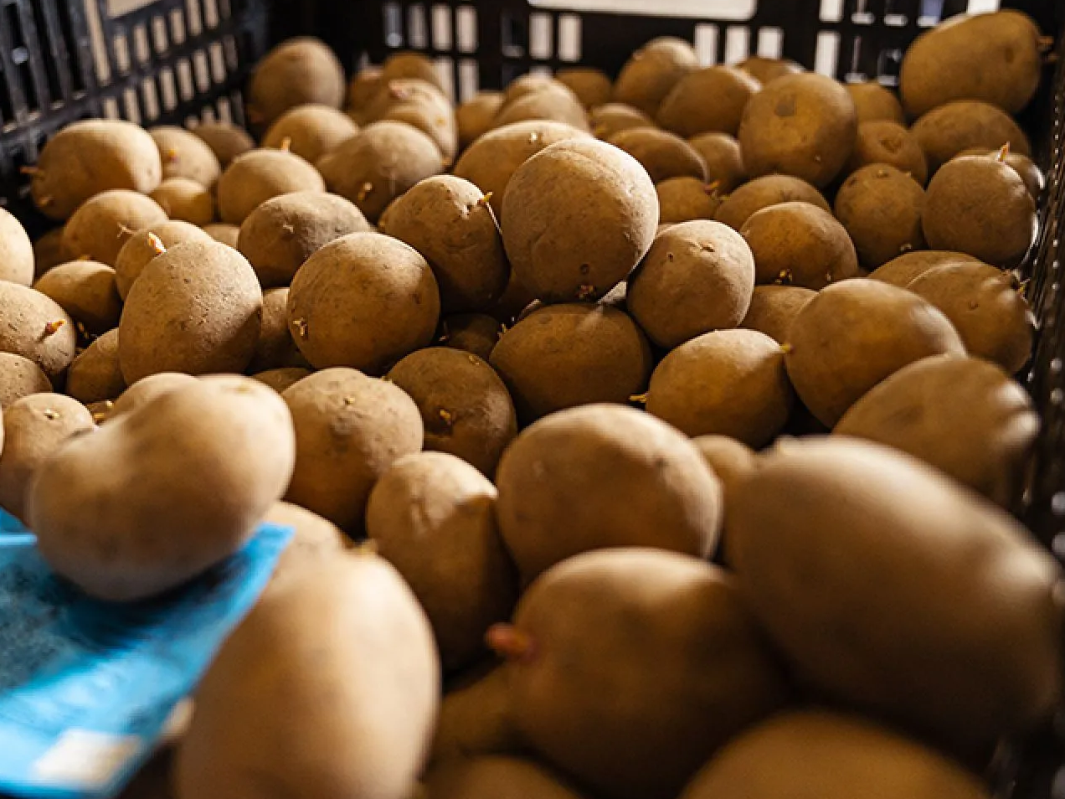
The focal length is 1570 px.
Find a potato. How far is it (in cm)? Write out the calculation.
Location: (899, 590)
Opposite edges: (745, 480), (1053, 701)
Apparent size = sqrt((1053 - 745)^2 + (701 - 480)^2) = 379 px
True size: about 8.0 cm
Depth = focal length * true size / apparent size = 1570 * 8.0 / 379 = 33.1 cm
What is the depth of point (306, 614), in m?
0.35
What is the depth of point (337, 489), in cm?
45.9
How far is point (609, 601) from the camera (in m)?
0.36
